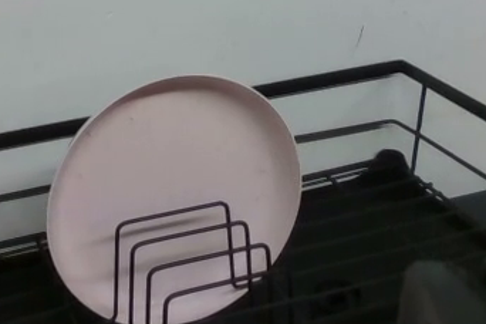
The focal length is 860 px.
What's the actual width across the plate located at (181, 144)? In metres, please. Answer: 0.201
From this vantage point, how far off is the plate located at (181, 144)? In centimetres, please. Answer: 64.5
